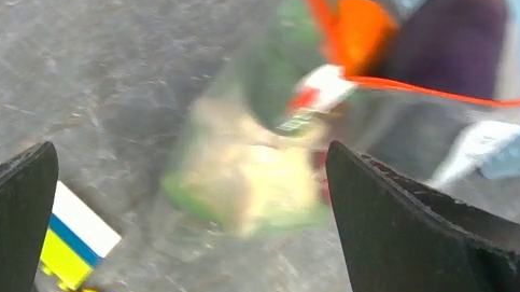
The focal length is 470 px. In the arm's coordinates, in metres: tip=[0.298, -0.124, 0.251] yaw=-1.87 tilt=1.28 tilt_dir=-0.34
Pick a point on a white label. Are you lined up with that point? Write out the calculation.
White label: pixel (483, 138)
Spot straight below the gripper: (161, 235)
Offset right in the picture ≈ 0.143 m
Offset up in the picture ≈ 0.023 m
Picture right, in the arm's axes = (cos(yaw), sin(yaw)) = (cos(-1.87), sin(-1.87)) = (-0.295, -0.956)
Picture up, in the arm's axes = (-sin(yaw), cos(yaw)) = (0.956, -0.295)
Move = offset right × picture right + offset up × picture up = 0.143 × (-0.295, -0.956) + 0.023 × (0.956, -0.295) = (-0.020, -0.143) m
Target = tip + move = (0.298, -0.124) + (-0.020, -0.143) = (0.278, -0.267) m
Length of the move = √((-0.020)² + (-0.143)²) = 0.144 m
Lined up (within 0.02 m)? 0.144 ≥ 0.02, so no
